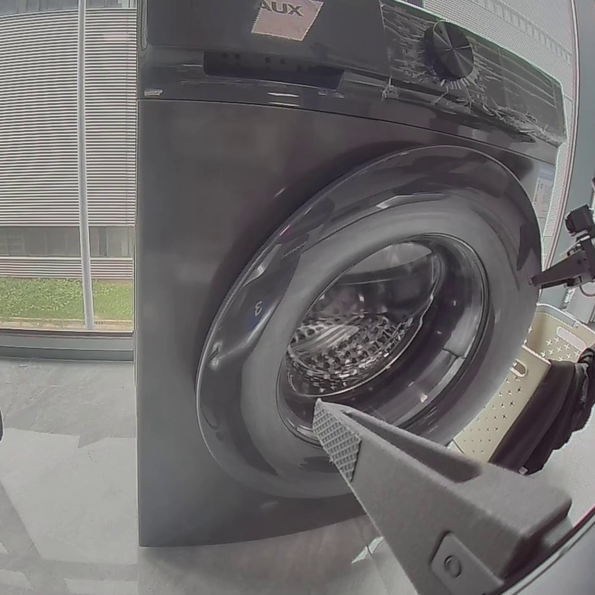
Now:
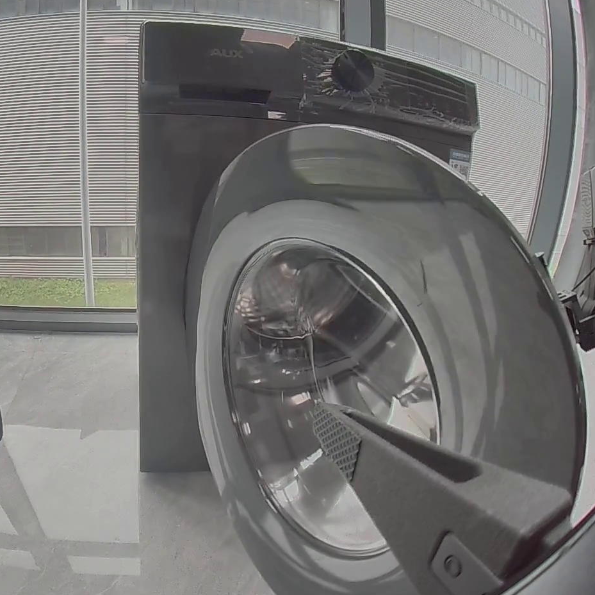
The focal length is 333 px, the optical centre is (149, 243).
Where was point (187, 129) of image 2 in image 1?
[215, 125]
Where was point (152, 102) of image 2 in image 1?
[157, 74]
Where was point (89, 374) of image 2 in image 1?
[81, 414]
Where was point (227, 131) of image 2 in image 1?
[278, 130]
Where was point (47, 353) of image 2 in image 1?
[33, 386]
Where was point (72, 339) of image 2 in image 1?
[62, 368]
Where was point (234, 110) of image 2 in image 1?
[289, 97]
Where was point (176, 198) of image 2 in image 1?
[196, 235]
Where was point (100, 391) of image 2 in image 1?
[94, 437]
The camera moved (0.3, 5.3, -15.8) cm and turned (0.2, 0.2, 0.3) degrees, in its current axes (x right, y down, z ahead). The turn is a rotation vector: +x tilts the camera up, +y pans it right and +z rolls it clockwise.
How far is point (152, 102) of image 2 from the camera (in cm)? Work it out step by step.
In image 1: (157, 74)
Lens distortion: too large to triangulate
Depth by eye ≈ 39.9 cm
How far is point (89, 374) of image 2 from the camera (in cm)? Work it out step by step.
In image 1: (81, 414)
Lens distortion: too large to triangulate
Depth by eye ≈ 95.3 cm
